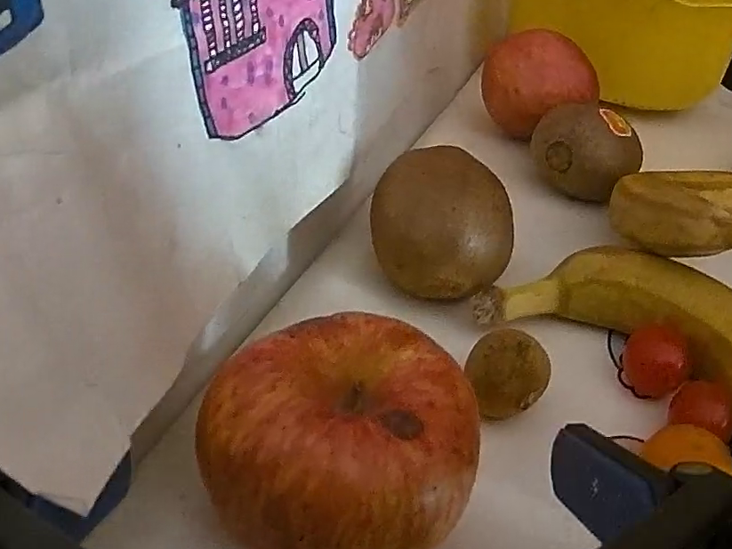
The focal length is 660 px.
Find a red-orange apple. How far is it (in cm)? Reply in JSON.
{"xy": [336, 445], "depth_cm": 13.2}
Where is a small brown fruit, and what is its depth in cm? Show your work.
Pixel: (507, 373)
Edges: (493, 328), (524, 410)
Size in pixels = sqrt((524 - 493)^2 + (410 - 328)^2) = 88 px
Real size ≈ 2.8 cm
Depth = focal length * real size / size in pixels = 660 * 2.8 / 88 = 21.0 cm
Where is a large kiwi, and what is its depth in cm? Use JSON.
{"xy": [442, 222], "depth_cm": 23.4}
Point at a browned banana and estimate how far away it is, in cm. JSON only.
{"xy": [701, 209], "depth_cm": 21.5}
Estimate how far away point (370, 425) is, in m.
0.135
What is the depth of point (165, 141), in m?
0.155
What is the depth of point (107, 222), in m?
0.138
